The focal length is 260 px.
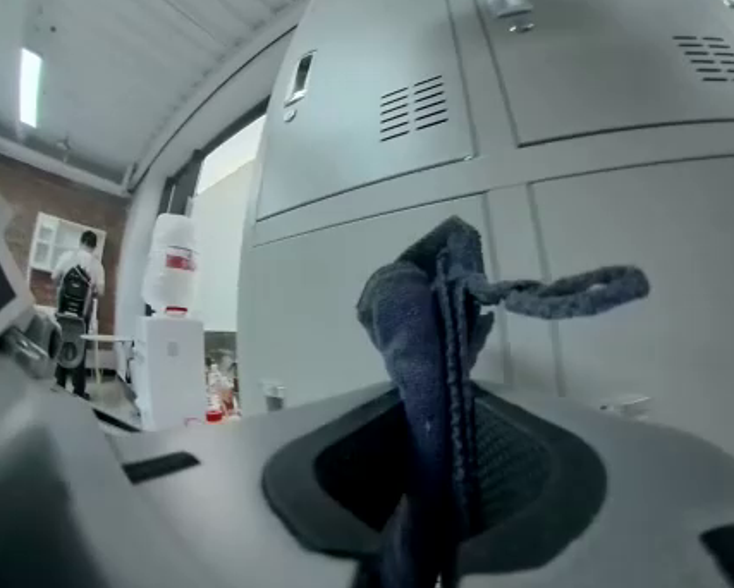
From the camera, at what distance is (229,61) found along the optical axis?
1517 mm

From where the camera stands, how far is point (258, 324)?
0.284 meters

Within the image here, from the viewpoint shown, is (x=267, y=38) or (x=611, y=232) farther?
(x=267, y=38)

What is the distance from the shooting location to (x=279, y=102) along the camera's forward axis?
324 millimetres

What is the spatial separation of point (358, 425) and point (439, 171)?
0.173m

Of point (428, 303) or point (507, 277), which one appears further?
point (507, 277)

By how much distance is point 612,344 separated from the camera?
0.107 meters

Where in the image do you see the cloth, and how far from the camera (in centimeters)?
(432,337), 8.9 centimeters

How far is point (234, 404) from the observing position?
1.291 meters

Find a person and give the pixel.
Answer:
(79, 289)

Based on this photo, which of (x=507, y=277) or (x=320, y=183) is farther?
(x=320, y=183)

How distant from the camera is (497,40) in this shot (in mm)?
148

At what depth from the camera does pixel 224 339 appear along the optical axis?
1805 millimetres

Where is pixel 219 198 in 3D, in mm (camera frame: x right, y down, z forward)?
(-1262, -738, 2043)

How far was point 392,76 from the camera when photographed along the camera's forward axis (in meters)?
0.211

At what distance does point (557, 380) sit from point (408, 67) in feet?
0.989

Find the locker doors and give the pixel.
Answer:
(659, 79)

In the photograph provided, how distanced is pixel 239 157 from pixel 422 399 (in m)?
2.404

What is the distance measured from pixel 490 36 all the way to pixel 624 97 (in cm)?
14.0

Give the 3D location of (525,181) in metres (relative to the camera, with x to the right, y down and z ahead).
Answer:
(0.102, -0.074, 0.139)
